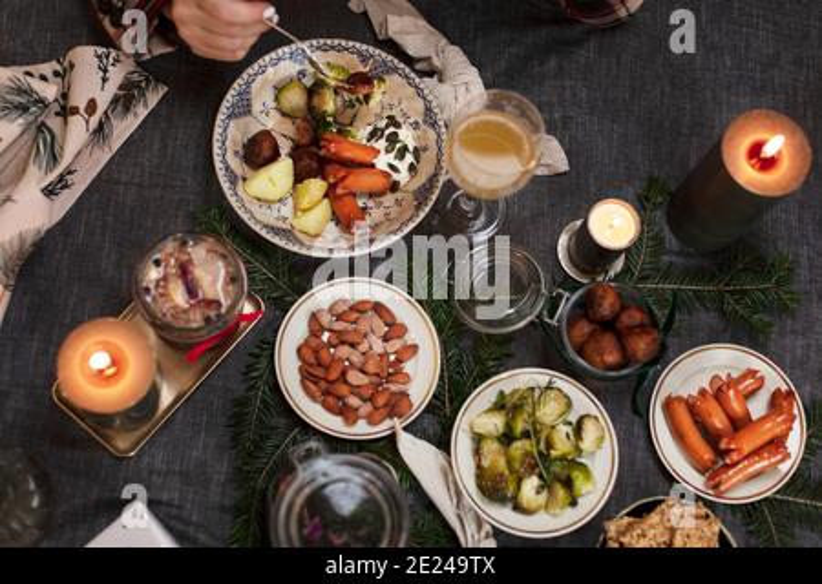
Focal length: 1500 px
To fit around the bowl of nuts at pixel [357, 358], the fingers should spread 0.18m.
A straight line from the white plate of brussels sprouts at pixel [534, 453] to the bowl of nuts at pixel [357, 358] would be 0.22m long.
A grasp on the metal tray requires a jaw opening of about 0.12m.
